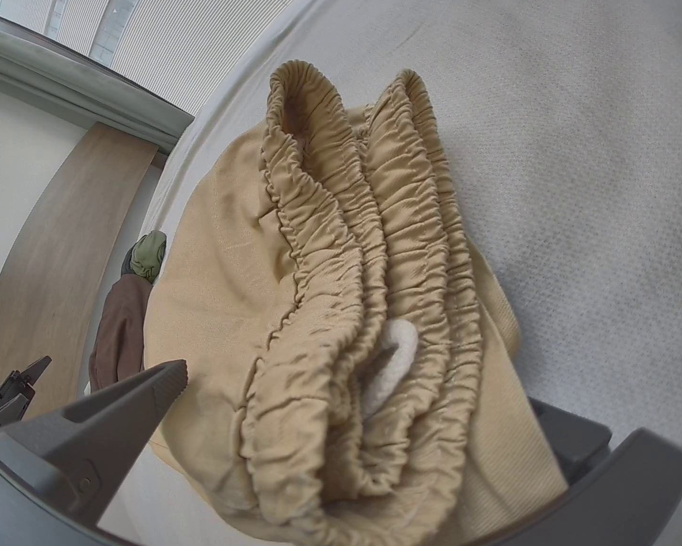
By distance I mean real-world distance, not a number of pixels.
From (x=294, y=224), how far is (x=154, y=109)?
1373 millimetres

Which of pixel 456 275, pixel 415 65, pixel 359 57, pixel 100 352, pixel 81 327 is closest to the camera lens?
pixel 456 275

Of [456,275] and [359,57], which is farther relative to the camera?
[359,57]

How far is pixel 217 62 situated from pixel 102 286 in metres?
1.122

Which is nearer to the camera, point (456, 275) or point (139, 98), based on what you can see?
point (456, 275)

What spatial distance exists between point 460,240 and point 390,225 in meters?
0.023

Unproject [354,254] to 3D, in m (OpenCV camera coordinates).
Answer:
(0.004, -0.006, 0.075)

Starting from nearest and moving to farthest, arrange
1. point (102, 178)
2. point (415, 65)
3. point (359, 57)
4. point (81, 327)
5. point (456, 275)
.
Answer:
point (456, 275) → point (415, 65) → point (359, 57) → point (81, 327) → point (102, 178)

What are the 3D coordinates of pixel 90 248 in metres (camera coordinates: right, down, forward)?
(-0.963, -0.066, 0.654)

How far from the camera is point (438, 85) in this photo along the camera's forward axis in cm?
9.9

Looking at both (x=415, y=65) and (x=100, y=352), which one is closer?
(x=415, y=65)

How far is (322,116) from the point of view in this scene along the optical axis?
0.081 m

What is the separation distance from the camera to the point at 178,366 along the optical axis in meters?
0.082

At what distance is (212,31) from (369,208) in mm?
1300

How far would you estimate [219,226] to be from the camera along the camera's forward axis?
0.128 metres

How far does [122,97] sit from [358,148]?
1.400 metres

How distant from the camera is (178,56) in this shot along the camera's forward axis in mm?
709

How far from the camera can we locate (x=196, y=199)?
0.149 meters

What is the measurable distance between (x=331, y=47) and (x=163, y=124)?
4.080 feet

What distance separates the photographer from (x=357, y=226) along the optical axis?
7.8cm

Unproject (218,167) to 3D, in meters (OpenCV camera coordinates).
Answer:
(-0.082, -0.070, 0.142)

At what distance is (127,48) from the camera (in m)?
0.571

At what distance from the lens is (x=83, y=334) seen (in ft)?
1.837
